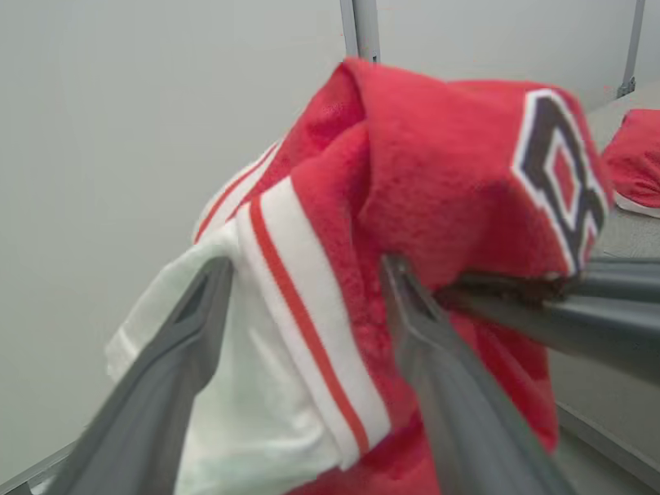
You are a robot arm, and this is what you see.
<question>Find the depth of the point at (348, 249).</question>
<answer>around 10.1 cm</answer>
<question>How far away does the point at (318, 0) sit from the point where this was shot?</question>
<answer>around 62.2 cm</answer>
<question>Tell me which of the point at (217, 447) and the point at (21, 192) sits nearer to the lens.</question>
<answer>the point at (217, 447)</answer>
<question>What depth does the camera see the point at (40, 225) at?</question>
<answer>around 50.4 cm</answer>
<question>What's the distance from my viewpoint to the point at (634, 404)?</question>
<answer>around 42.1 cm</answer>
<question>What is the depth value of the point at (88, 87)?</question>
<answer>around 48.3 cm</answer>
<question>Estimate the real-world distance between the point at (318, 0) and the point at (21, 192).</question>
<answer>around 51.3 cm</answer>
